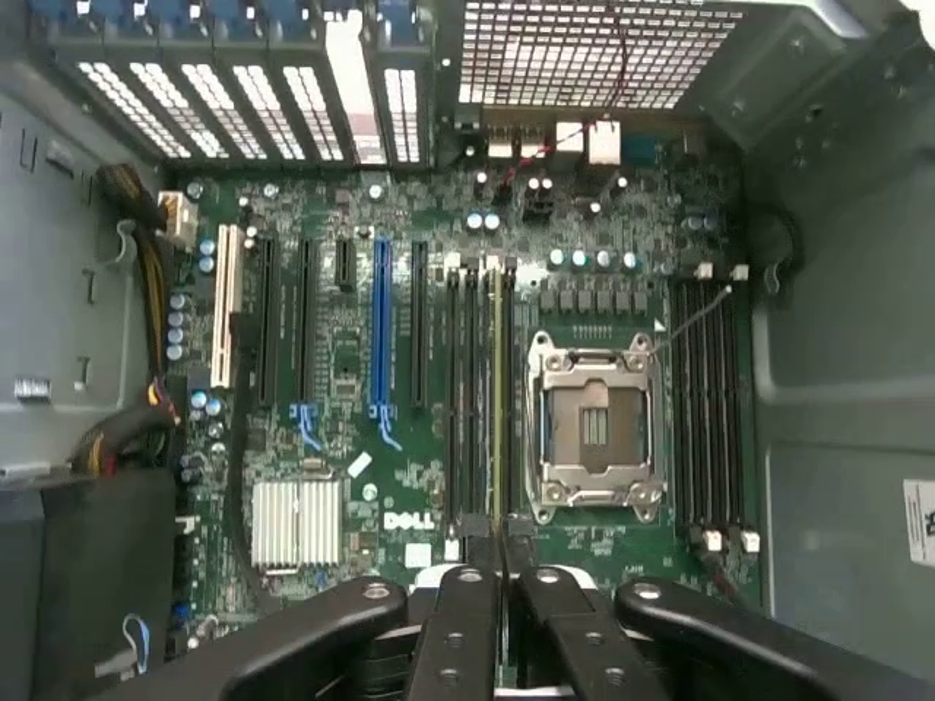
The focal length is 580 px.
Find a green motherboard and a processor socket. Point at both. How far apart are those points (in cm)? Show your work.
Green motherboard: at (403, 295), depth: about 31.8 cm
Processor socket: at (589, 395), depth: about 31.4 cm
Difference in the image plane: about 11.5 cm
Depth difference = 31.8 - 31.4 = 0.4 cm
Distance = sqrt(difference in the image plane^2 + depth difference^2) = sqrt(11.5^2 + 0.4^2) = 11.5 cm
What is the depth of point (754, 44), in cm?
22.5
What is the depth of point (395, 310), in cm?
31.7
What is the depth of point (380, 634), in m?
0.10
